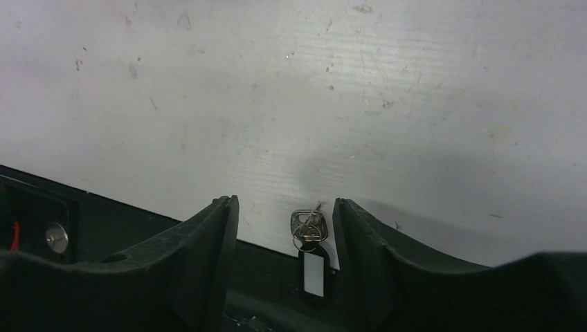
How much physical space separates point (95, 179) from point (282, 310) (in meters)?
0.194

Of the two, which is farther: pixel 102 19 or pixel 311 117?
pixel 102 19

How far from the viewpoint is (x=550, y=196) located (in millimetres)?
147

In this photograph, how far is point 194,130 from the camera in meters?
0.216

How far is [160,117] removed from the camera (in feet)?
0.742

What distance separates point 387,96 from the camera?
0.550 ft

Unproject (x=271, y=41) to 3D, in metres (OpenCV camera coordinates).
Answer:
(-0.013, -0.077, 0.187)

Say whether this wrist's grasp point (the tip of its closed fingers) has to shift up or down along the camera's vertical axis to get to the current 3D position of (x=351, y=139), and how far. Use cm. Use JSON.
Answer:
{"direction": "up", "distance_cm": 3.4}

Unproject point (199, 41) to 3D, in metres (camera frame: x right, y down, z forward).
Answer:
(-0.063, -0.085, 0.205)

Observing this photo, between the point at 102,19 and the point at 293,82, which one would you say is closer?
the point at 293,82

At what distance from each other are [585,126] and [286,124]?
15.0 cm

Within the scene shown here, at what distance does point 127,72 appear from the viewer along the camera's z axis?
0.232m

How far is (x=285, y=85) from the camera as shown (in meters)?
0.188

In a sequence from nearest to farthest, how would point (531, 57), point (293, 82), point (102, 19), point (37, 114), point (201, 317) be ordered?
point (201, 317) < point (531, 57) < point (293, 82) < point (102, 19) < point (37, 114)

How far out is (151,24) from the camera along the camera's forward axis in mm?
218

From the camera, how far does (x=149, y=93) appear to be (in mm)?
226

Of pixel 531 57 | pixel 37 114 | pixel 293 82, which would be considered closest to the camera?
pixel 531 57

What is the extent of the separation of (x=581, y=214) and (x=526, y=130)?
48 mm

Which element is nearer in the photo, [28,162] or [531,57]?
[531,57]

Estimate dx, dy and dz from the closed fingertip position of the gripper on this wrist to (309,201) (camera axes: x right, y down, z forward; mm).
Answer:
(15, 5, 43)

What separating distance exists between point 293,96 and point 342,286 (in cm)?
12.5

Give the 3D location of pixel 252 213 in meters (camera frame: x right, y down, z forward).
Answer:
(-0.027, 0.033, 0.209)

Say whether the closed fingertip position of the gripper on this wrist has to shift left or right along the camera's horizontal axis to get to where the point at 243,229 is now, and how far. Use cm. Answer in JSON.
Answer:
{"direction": "left", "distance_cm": 3.1}

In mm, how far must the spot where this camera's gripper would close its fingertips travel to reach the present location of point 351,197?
51

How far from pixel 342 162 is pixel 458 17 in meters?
0.096

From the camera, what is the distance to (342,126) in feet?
0.587

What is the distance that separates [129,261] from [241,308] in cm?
17.4
